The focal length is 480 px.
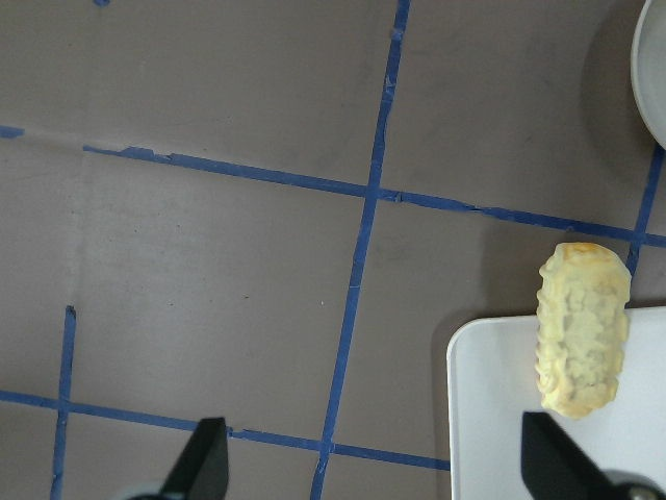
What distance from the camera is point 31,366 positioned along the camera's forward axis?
1.446 feet

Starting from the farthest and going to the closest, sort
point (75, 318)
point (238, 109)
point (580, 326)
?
point (75, 318), point (238, 109), point (580, 326)

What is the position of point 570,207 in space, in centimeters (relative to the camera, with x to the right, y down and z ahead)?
(20.3, -3.6, 41.7)

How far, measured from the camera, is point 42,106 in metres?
0.41

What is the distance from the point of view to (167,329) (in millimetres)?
435

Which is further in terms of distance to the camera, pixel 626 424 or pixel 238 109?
pixel 626 424

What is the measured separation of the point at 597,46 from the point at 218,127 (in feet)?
1.06

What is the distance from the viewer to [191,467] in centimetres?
11.6

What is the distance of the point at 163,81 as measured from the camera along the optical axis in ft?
1.33

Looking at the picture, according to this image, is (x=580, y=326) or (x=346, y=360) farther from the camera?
(x=346, y=360)

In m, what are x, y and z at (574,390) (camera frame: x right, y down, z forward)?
(0.197, 0.115, 0.397)

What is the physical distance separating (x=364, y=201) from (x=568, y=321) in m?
0.19

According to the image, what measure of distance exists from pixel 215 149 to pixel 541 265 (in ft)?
0.98

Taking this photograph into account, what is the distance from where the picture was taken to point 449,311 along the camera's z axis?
43.1 cm

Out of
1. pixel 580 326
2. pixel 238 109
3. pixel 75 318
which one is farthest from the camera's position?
pixel 75 318

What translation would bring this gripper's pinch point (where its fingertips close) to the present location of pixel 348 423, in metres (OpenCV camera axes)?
(0.000, 0.102, 0.287)

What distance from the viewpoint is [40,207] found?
42.0 cm

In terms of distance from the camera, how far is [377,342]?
1.428 feet

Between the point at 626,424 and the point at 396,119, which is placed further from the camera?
the point at 626,424

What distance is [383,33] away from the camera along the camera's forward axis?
398 mm

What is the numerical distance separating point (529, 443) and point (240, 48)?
0.37 m

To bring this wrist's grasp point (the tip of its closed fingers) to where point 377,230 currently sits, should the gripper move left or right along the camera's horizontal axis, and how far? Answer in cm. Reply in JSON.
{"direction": "right", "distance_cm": 2.5}

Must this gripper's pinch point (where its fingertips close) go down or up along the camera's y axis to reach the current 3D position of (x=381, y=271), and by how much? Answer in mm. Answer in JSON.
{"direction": "up", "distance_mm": 39}

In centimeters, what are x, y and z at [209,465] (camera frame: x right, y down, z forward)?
(-3.3, 5.6, 12.6)

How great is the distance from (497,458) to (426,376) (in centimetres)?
10.4

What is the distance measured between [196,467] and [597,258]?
349 millimetres

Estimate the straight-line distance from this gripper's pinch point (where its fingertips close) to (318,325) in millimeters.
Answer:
275
